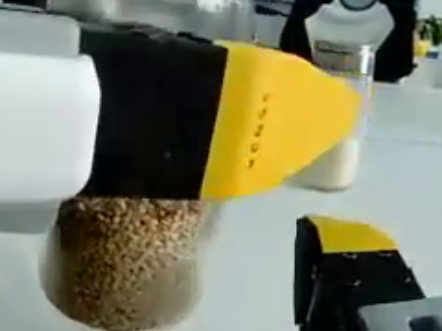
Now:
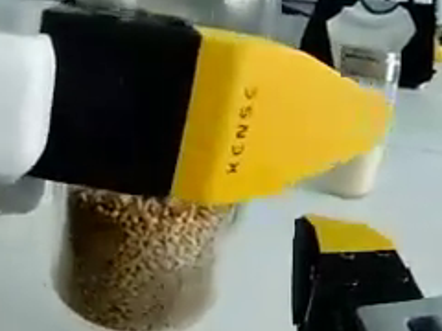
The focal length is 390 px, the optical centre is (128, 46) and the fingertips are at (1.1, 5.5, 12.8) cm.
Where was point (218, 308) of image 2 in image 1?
[204, 304]
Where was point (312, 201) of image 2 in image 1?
[294, 196]
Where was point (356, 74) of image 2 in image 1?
[336, 69]
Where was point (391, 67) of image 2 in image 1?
[365, 59]
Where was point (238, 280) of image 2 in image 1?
[224, 276]
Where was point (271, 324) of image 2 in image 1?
[260, 320]
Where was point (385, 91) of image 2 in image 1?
[361, 84]
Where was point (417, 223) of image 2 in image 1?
[403, 217]
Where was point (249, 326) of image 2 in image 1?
[238, 322]
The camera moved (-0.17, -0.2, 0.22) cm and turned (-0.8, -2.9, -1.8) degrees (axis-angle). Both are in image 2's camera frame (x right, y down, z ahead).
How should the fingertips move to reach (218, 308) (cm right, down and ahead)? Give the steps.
Same point in image 1: (204, 304)
Lens distortion: too large to triangulate
Depth by eye ~ 15.2 cm
Right of the camera ~ 4.3 cm
Down from the camera ~ 12.5 cm
From the fingertips = (right, down, depth) - fingertips = (4.3, 12.5, 15.2) - (1.1, 5.5, 12.8) = (3.2, 7.0, 2.4) cm
If I closed now, would that point be between the fingertips? no
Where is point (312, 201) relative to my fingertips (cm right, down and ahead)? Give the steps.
Same point in image 1: (294, 196)
Lens distortion: too large to triangulate
Depth by eye ~ 26.5 cm
Right of the camera ~ 14.4 cm
Down from the camera ~ 12.2 cm
From the fingertips = (right, down, depth) - fingertips = (14.4, 12.2, 26.5) - (1.1, 5.5, 12.8) = (13.3, 6.7, 13.7) cm
If I closed now, would that point be between the fingertips? no
